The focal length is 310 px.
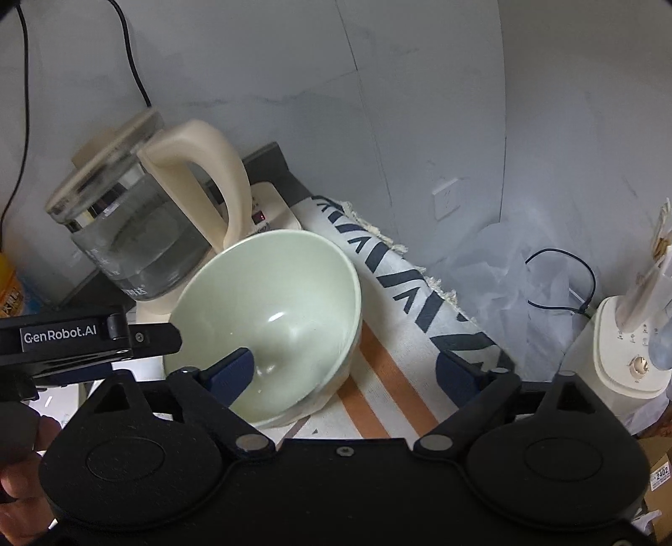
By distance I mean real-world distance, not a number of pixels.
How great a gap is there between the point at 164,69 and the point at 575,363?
862 mm

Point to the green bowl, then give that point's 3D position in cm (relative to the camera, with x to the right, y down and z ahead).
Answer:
(272, 320), at (-6.8, 4.0, 28.3)

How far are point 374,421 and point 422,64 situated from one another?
57.2 centimetres

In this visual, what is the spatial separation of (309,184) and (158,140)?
333 mm

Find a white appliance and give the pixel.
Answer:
(630, 345)

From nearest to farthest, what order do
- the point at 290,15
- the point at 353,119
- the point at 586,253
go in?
the point at 290,15 < the point at 353,119 < the point at 586,253

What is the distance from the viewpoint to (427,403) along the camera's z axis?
0.20m

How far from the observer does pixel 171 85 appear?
11.95 inches

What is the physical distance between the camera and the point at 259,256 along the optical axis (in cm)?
25.5

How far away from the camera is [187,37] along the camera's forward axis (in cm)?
27.3

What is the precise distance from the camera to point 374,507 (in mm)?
40

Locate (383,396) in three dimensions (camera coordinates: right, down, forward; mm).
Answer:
(28, 87, 216)

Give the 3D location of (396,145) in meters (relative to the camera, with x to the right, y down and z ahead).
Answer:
(0.098, -0.253, 0.562)

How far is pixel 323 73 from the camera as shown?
40.4cm

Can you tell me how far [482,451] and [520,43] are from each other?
0.77 meters

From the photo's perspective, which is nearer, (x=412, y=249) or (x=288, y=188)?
(x=288, y=188)

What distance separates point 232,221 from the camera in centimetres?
27.2

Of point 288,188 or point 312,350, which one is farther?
point 288,188

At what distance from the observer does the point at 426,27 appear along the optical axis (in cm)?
41.4
